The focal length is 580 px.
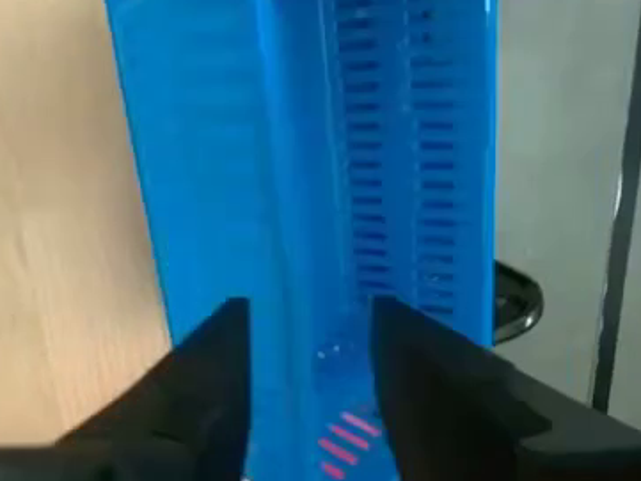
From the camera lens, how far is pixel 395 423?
0.289 ft

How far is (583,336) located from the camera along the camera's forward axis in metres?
1.478

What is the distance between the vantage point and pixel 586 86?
1263 millimetres

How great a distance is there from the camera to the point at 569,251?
137.5 cm

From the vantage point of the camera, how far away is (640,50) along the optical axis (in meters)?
1.299

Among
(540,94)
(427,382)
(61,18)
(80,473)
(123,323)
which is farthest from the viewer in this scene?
(540,94)

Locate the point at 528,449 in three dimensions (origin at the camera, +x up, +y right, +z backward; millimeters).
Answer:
(-21, 21, -61)

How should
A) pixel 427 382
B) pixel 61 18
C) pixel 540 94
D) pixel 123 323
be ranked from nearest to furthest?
1. pixel 427 382
2. pixel 61 18
3. pixel 123 323
4. pixel 540 94

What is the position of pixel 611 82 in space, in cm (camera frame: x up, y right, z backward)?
(33.5, 61.0, -129.1)

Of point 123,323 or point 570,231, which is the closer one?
point 123,323

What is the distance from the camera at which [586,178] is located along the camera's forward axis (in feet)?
4.381

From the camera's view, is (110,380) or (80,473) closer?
(80,473)

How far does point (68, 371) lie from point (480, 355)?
0.627 ft

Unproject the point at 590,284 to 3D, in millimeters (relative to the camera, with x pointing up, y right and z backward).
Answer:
(-105, 629, -1436)

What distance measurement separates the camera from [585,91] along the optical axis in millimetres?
1264

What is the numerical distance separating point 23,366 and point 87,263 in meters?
0.048

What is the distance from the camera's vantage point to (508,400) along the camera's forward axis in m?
0.073

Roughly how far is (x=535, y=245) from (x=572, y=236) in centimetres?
10.4

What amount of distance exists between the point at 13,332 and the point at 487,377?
194 mm

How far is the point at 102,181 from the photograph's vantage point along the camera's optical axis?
0.697 ft

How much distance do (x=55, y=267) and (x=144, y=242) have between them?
35 millimetres

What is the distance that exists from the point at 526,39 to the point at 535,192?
316 millimetres

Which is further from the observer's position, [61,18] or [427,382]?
[61,18]
